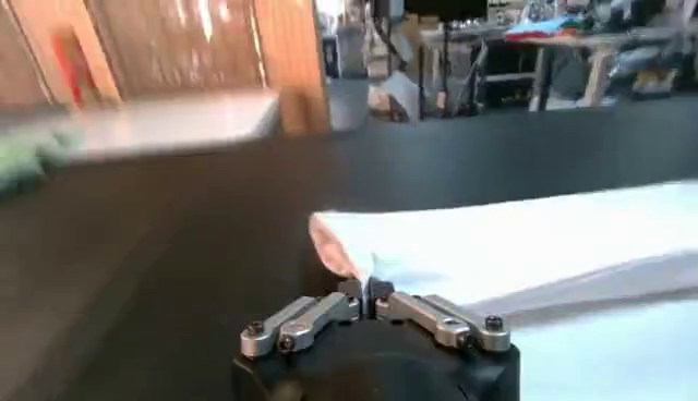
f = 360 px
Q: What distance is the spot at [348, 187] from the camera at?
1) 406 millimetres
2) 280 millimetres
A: 1
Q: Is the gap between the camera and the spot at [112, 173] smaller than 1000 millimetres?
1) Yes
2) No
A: 1
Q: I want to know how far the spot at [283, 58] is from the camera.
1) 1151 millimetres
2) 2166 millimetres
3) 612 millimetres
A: 1
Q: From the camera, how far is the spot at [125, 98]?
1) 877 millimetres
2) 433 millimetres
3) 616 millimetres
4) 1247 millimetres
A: 4
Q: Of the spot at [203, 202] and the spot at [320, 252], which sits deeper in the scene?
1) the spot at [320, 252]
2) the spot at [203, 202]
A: 2
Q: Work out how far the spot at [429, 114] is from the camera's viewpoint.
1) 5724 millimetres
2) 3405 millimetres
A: 2
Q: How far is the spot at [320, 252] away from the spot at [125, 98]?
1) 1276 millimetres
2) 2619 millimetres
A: 1
